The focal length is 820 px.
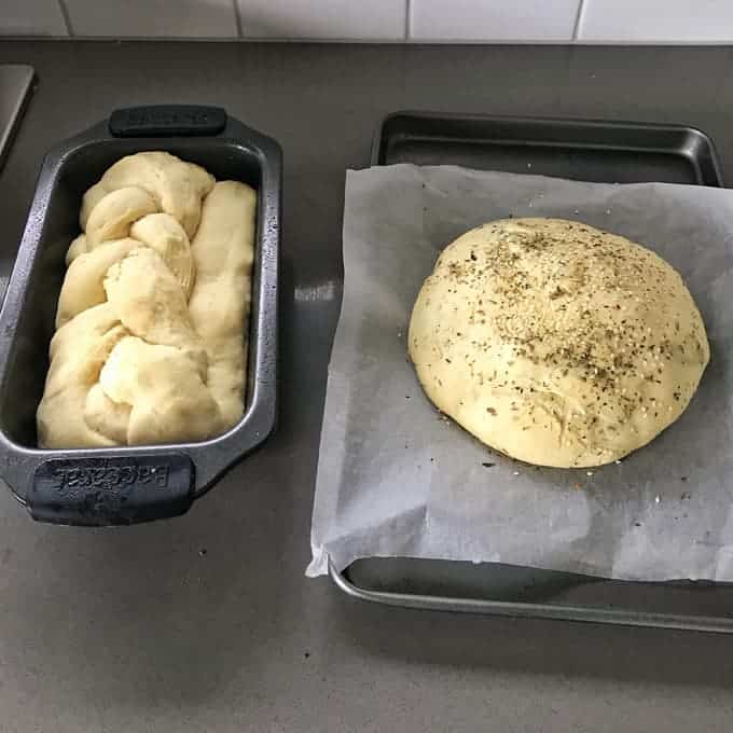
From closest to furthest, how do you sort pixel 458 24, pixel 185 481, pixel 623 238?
1. pixel 185 481
2. pixel 623 238
3. pixel 458 24

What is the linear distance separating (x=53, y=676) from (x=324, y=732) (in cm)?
20

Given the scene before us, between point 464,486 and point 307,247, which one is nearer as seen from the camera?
point 464,486

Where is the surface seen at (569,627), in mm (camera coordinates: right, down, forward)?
(151, 194, 605)

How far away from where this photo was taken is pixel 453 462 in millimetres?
655

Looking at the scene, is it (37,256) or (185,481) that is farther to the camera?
(37,256)

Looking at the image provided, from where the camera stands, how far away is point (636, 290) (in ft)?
2.26

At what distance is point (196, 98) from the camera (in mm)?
981

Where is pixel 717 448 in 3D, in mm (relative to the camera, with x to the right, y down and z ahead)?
(291, 68, 677)

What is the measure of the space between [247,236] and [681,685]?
0.50m

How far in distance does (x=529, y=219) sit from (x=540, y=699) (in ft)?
1.40

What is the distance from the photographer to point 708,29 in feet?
3.28

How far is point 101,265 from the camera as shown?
0.68 m

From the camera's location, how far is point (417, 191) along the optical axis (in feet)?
2.71

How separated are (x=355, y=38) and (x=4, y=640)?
2.57 feet

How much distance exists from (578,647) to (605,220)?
429mm

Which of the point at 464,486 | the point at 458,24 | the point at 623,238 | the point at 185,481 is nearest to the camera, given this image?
the point at 185,481

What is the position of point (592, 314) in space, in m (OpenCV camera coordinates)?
(0.19, -0.04, 0.67)

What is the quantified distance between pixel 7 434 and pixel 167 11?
25.0 inches

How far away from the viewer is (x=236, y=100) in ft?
3.22

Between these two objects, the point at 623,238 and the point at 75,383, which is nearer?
the point at 75,383

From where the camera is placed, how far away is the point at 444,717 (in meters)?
0.56

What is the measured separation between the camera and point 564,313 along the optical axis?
0.67m
